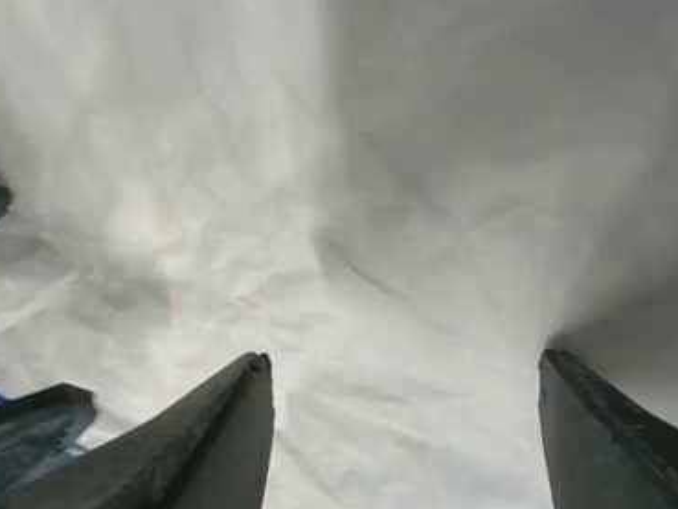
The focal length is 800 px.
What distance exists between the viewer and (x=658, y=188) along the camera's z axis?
0.110 metres

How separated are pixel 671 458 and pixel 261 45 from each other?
8.8cm

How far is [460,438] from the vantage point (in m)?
0.177

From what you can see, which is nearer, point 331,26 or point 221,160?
point 331,26

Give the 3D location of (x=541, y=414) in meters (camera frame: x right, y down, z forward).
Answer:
(0.040, 0.031, 0.153)

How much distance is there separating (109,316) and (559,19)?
16.6 cm

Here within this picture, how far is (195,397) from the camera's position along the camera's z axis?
120 millimetres

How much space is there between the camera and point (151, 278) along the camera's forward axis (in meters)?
0.205

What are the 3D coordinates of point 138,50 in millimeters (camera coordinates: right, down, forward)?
(-36, -37, 150)

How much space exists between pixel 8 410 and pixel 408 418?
89 mm

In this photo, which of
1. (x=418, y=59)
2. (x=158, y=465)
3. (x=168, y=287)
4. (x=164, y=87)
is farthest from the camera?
(x=168, y=287)

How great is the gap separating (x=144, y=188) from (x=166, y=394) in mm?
82

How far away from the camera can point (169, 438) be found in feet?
0.333

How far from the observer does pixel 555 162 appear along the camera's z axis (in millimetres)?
116

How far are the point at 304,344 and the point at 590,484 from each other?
8.8cm

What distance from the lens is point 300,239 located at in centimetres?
16.2

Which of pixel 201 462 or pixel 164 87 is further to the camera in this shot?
pixel 164 87

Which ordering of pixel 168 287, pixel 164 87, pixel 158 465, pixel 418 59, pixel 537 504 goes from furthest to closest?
pixel 168 287 > pixel 537 504 > pixel 164 87 > pixel 418 59 > pixel 158 465

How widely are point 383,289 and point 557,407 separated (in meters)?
0.042

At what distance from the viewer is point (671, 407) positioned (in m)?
0.135

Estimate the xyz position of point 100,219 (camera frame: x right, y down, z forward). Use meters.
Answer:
(-0.057, -0.008, 0.199)

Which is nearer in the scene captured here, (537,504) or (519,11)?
(519,11)

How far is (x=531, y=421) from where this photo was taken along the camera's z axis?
159 millimetres
